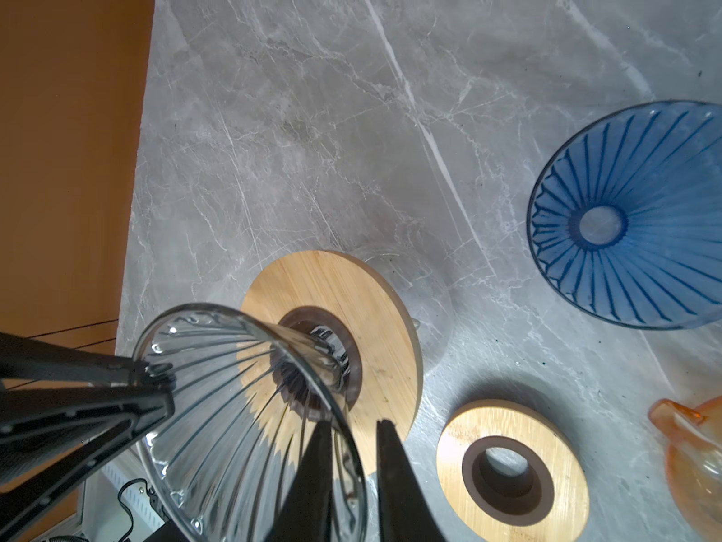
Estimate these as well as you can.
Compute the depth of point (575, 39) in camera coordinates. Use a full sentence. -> Point (575, 39) lies at roughly 20.5 cm from the camera.
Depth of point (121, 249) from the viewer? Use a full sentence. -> Point (121, 249) sits 51.1 cm from the camera.
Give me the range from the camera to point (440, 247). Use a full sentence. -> From the look of it, point (440, 247) is 25.6 cm from the camera.
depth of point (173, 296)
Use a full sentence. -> Relative to the camera, point (173, 296) sits at a depth of 41.8 cm.
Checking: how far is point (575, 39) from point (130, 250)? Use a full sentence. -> A straight line from point (575, 39) to point (130, 250) would be 56.9 cm long.
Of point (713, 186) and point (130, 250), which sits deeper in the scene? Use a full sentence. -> When point (713, 186) and point (130, 250) are compared by camera distance, the farther is point (130, 250).
